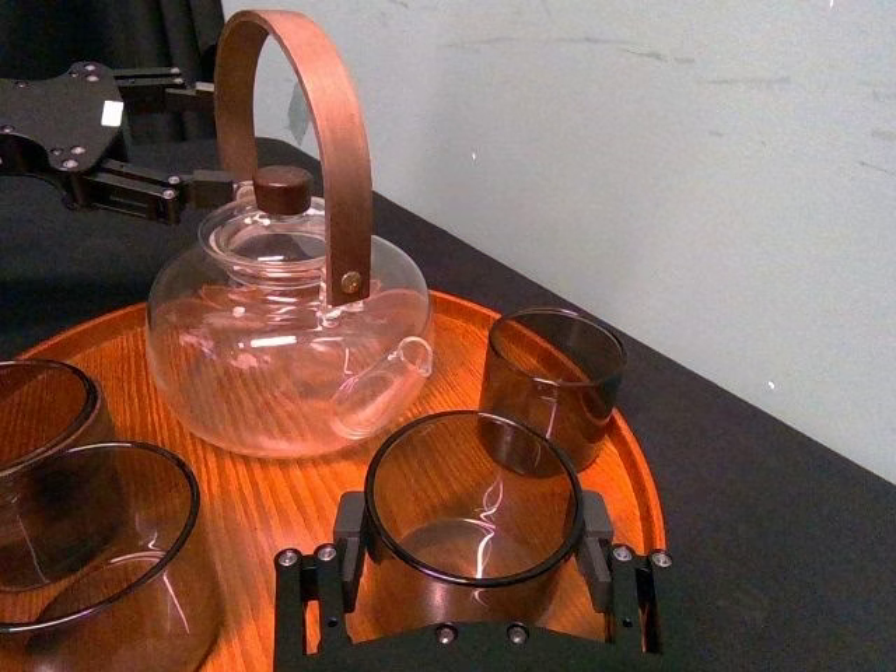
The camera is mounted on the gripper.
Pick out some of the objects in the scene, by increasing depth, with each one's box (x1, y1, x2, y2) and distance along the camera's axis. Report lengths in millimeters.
glass teapot: [147, 11, 433, 458], 235 mm
round wooden tray: [22, 293, 665, 672], 241 mm

